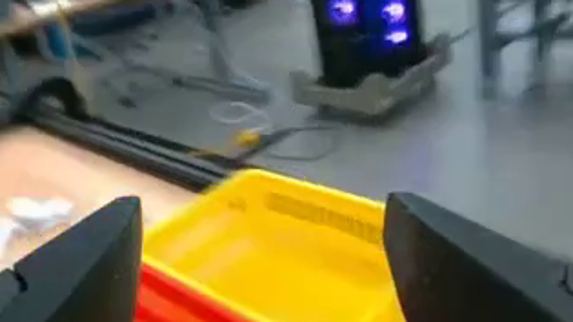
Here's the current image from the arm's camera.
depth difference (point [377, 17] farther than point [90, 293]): 2.62 m
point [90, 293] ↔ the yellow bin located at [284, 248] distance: 0.33 m
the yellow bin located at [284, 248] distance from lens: 0.40 m
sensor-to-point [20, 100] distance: 0.76 m
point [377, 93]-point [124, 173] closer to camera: point [124, 173]
